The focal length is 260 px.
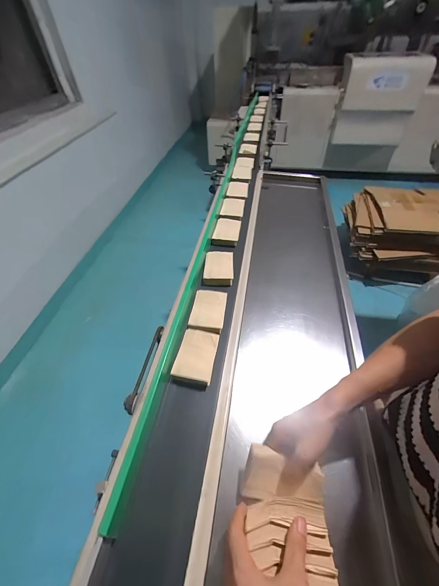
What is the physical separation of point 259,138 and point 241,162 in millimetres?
347

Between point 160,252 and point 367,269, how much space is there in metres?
1.61

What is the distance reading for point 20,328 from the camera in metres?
1.91

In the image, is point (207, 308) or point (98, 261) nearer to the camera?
point (207, 308)

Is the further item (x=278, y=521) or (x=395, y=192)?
(x=395, y=192)

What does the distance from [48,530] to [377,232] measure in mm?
2380

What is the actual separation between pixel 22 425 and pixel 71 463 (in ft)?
1.15

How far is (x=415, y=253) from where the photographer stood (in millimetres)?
1575

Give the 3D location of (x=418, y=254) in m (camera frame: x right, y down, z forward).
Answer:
(1.208, -0.234, 1.577)

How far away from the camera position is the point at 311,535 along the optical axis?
0.30 m

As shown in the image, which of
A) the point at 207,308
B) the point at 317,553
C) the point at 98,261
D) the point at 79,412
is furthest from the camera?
the point at 98,261

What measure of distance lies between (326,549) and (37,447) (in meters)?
1.69

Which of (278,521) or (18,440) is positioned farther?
(18,440)

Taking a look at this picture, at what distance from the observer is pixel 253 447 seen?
37.5cm

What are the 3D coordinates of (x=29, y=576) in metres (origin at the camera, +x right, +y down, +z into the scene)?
(-0.814, 1.214, 1.116)

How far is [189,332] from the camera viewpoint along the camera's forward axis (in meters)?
0.54

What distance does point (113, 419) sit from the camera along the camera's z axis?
172.0cm

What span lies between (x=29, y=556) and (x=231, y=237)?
1640mm

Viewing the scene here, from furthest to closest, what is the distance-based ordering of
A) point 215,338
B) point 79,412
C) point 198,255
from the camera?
point 79,412, point 198,255, point 215,338

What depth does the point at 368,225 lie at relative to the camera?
1692 mm

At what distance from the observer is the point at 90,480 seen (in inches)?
59.14

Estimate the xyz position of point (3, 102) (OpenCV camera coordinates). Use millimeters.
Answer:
(-1110, -976, 1336)

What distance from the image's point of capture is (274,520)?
31.5 centimetres
